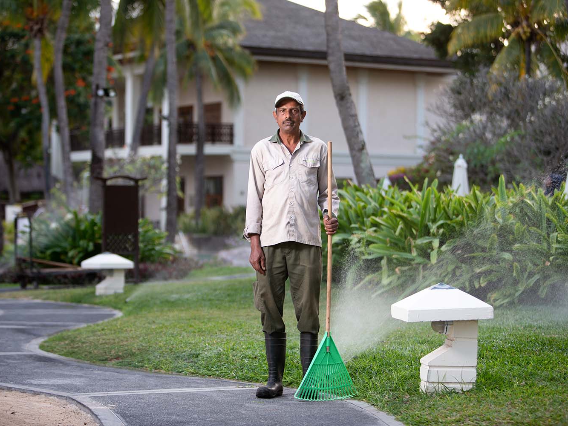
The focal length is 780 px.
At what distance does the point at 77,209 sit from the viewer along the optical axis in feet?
60.8

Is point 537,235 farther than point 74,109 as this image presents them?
No

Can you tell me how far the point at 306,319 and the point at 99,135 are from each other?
13562 mm

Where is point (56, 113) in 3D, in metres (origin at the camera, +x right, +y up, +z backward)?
(-10.27, 4.50, -35.31)

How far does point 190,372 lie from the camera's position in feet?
20.2

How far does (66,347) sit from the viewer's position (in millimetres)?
7455

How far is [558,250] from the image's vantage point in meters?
8.26

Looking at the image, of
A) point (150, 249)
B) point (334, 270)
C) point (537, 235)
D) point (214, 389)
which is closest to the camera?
point (214, 389)

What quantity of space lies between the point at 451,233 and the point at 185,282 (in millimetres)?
6162

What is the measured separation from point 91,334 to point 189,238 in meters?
18.4

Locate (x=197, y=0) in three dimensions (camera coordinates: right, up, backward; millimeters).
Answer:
(-2706, 6627, -24352)

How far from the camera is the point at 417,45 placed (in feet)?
106

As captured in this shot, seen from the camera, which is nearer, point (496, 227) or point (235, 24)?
point (496, 227)

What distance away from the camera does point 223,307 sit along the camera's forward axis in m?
10.2

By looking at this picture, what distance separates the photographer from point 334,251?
1083 centimetres

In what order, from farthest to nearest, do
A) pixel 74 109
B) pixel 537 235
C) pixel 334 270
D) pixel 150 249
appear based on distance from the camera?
pixel 74 109
pixel 150 249
pixel 334 270
pixel 537 235

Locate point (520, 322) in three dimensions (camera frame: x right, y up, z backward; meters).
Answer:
(2.22, -1.03, -7.32)

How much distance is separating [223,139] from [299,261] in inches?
987

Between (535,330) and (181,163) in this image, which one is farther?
(181,163)

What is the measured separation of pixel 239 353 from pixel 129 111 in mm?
27211

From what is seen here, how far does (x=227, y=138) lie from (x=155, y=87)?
3.37 meters

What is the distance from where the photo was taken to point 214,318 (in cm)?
909

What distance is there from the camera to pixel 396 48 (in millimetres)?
31385
